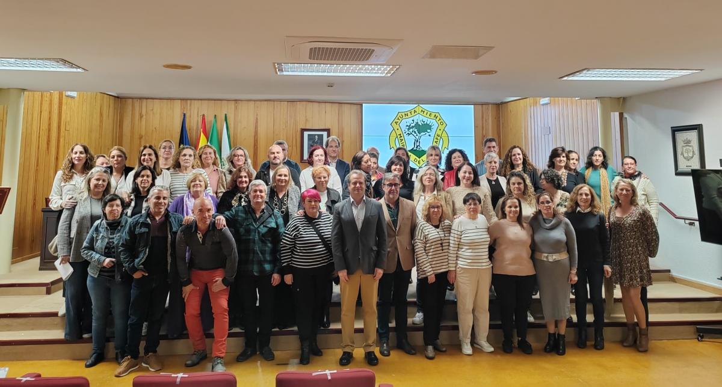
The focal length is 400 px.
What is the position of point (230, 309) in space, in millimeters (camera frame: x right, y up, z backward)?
(-1193, -1060, -3627)

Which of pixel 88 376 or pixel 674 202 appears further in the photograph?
pixel 674 202

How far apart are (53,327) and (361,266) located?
9.83 feet

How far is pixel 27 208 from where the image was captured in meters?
5.83

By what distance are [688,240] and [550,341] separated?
2984 millimetres

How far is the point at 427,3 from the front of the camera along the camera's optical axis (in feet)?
8.20

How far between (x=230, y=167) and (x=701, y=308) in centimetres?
546

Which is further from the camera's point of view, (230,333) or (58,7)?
(230,333)

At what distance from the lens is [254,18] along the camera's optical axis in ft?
9.00

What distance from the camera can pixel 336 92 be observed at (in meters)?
5.34

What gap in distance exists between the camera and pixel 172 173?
149 inches

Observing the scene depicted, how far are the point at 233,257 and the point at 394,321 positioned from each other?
70.2 inches

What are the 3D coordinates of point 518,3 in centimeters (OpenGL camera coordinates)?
(100, 120, -251)

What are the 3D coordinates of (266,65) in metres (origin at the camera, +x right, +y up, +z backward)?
(-0.94, 1.27, -3.93)

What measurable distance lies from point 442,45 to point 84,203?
131 inches

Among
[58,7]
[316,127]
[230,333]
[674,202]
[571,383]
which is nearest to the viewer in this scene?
[58,7]

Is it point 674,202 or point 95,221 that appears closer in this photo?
point 95,221

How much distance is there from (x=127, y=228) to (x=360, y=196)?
1.84 metres

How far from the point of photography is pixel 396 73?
4.28m

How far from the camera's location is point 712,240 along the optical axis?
4.11 metres

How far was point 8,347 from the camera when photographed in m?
3.44

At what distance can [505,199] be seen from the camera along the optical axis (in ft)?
12.0

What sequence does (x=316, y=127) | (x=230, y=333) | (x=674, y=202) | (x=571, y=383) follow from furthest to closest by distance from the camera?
1. (x=316, y=127)
2. (x=674, y=202)
3. (x=230, y=333)
4. (x=571, y=383)
